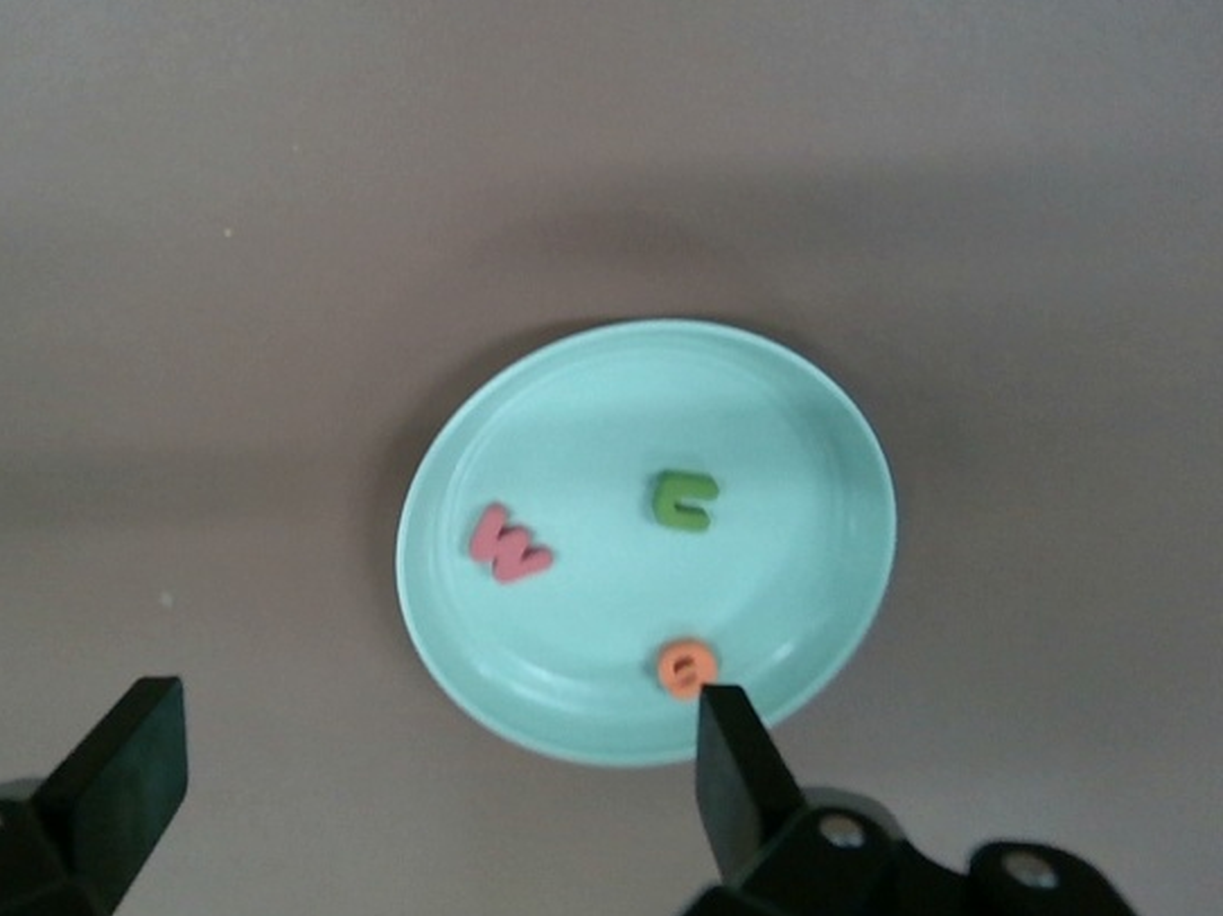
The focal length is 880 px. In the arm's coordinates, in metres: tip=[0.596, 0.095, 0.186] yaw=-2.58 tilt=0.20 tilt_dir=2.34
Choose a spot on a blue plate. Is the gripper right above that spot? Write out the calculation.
Blue plate: at (569, 436)
Going straight down, the gripper lands at: (453, 390)
Offset right in the picture ≈ 0.046 m
Offset up in the picture ≈ -0.019 m
Picture right, in the arm's axes = (cos(yaw), sin(yaw)) = (cos(-2.58), sin(-2.58)) = (-0.846, -0.533)
Picture up, in the arm's axes = (-sin(yaw), cos(yaw)) = (0.533, -0.846)
Move = offset right × picture right + offset up × picture up = 0.046 × (-0.846, -0.533) + (-0.019) × (0.533, -0.846) = (-0.049, -0.008) m
New position = tip + move = (0.596, 0.095) + (-0.049, -0.008) = (0.547, 0.087) m
Distance to move = √((-0.049)² + (-0.008)²) = 0.050 m
Lined up (within 0.02 m)? 0.050 ≥ 0.02, so no
